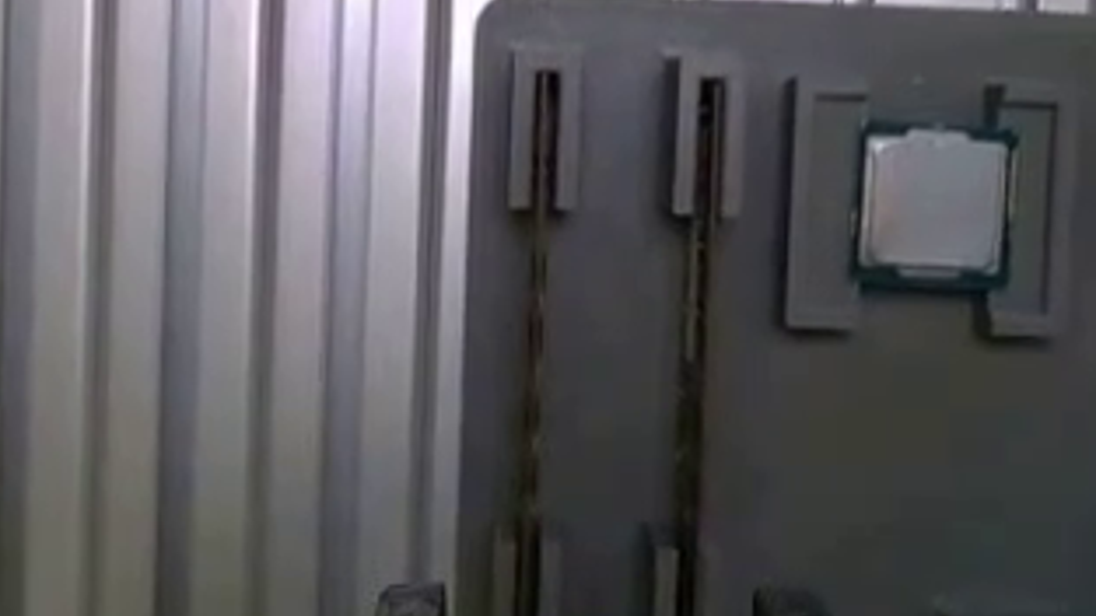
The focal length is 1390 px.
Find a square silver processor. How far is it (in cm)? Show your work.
Location: (933, 183)
Edge pixels: (934, 131), (934, 281)
Span in the image = 281 - 131 = 150 px
Physical span ≈ 3.4 cm
Depth = focal length · physical span / span in the image = 1390 · 3.4 / 150 = 31.5 cm
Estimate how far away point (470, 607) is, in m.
0.32
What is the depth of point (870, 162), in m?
0.31
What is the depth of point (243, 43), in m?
0.33
